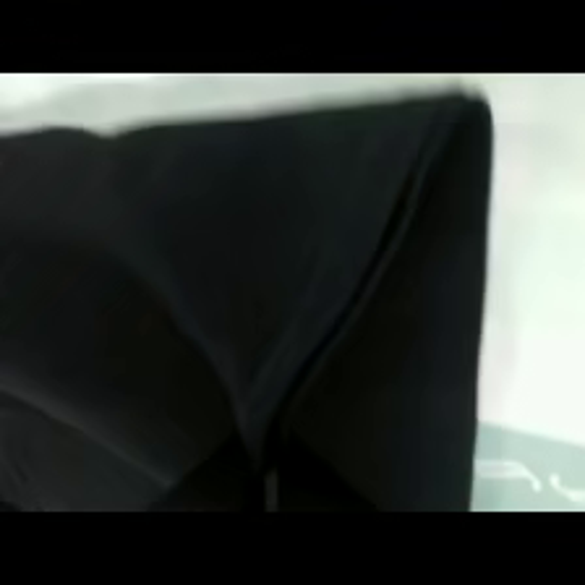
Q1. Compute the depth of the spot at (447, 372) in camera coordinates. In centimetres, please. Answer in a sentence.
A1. Looking through the camera, the spot at (447, 372) is about 21.9 cm away.

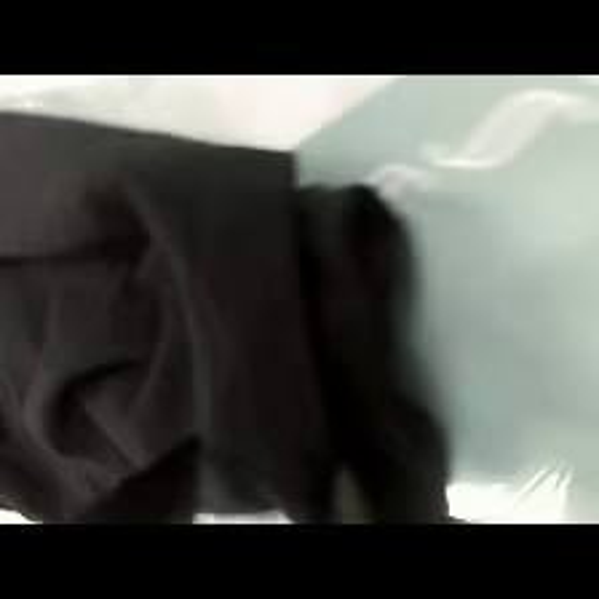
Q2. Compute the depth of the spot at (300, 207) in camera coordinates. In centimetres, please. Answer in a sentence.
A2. Looking through the camera, the spot at (300, 207) is about 15.0 cm away.

